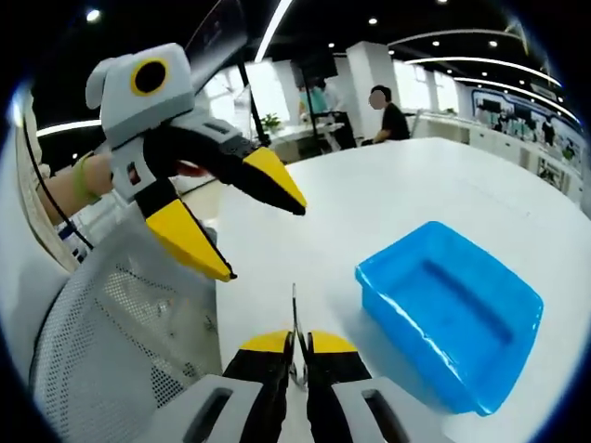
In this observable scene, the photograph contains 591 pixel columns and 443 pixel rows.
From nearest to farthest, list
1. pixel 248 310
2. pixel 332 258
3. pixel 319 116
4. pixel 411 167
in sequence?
1. pixel 248 310
2. pixel 332 258
3. pixel 411 167
4. pixel 319 116

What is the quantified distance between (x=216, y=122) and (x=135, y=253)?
0.594ft

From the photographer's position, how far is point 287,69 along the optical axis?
3366mm

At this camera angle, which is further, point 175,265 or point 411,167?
point 411,167

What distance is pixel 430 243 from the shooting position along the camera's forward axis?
0.19m

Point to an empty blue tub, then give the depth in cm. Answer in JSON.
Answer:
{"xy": [448, 313], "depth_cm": 13.5}

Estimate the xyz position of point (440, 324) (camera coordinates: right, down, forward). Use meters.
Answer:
(0.139, 0.095, 0.129)

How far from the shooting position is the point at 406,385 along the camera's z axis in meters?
0.10

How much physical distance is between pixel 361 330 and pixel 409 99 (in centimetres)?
568.3

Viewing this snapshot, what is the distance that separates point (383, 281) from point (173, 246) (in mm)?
184

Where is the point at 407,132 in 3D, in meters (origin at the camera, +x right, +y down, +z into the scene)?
(1.126, -0.931, 1.616)

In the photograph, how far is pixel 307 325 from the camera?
17.7cm

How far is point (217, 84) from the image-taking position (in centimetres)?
312.5

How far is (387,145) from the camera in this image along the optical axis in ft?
2.45

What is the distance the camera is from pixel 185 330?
6.88 inches

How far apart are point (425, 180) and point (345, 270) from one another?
1.119 ft

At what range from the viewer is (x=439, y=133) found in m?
2.30
